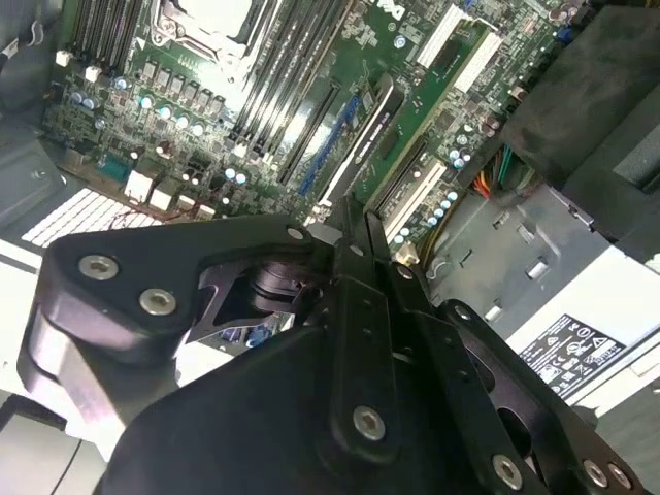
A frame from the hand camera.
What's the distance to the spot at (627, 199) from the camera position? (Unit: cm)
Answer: 19.5
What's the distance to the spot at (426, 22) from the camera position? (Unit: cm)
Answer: 27.8
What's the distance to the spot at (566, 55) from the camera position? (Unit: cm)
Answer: 25.9
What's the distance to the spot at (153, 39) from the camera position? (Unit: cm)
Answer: 28.5
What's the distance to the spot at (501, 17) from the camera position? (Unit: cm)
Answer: 27.5
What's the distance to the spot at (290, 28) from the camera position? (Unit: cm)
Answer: 28.0
